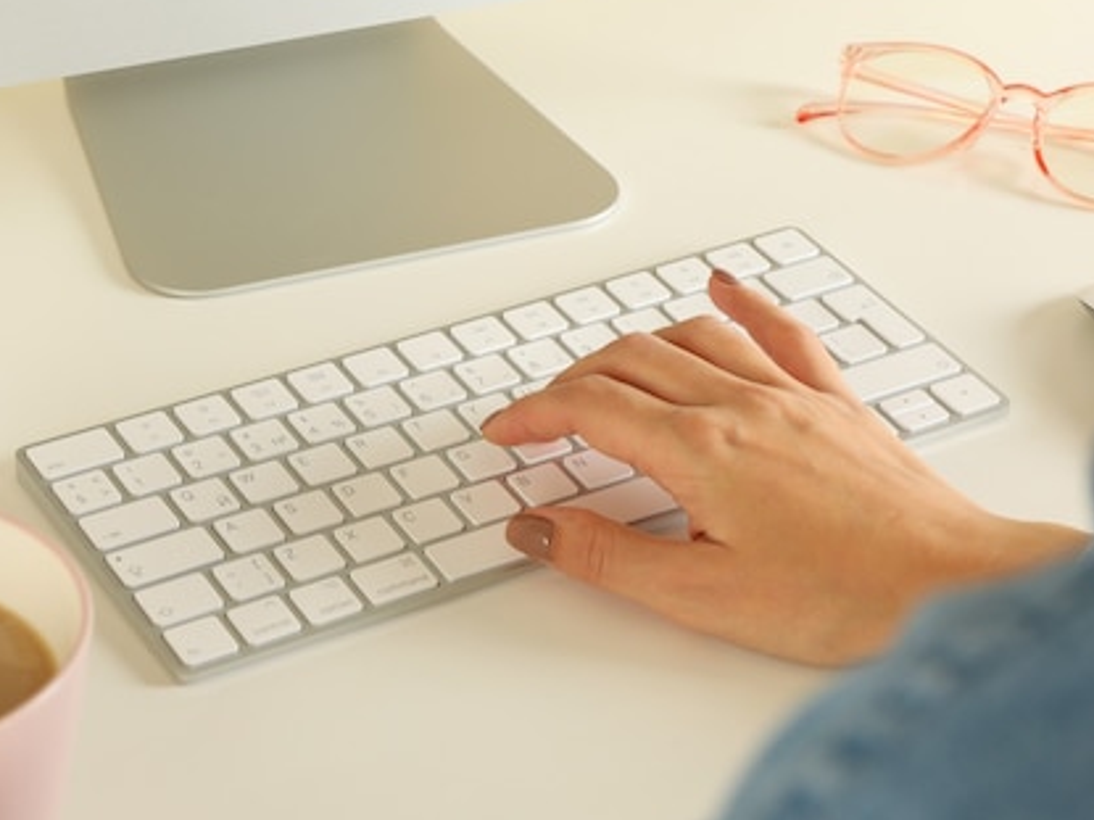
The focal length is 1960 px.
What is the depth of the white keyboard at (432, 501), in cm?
67.1
